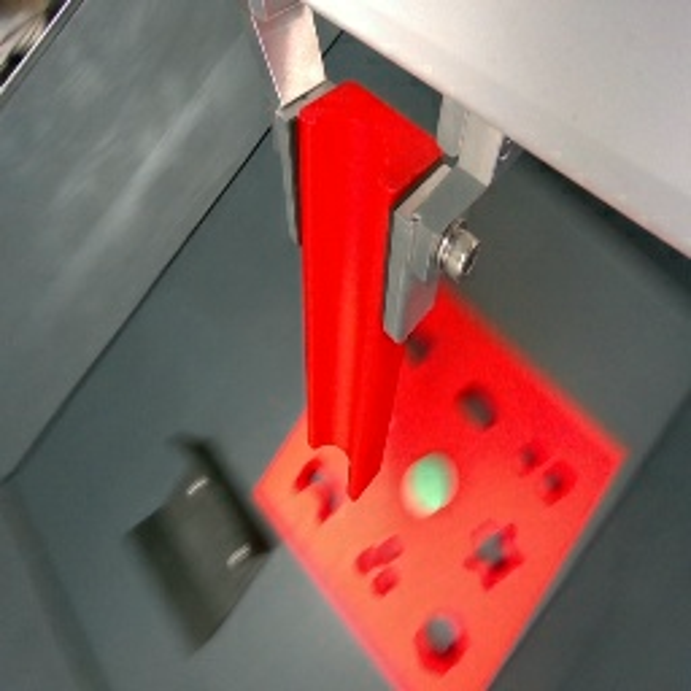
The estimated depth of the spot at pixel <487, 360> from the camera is 38.3cm.
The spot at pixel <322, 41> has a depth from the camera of 53.6cm.
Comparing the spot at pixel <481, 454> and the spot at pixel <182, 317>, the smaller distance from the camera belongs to the spot at pixel <481, 454>.
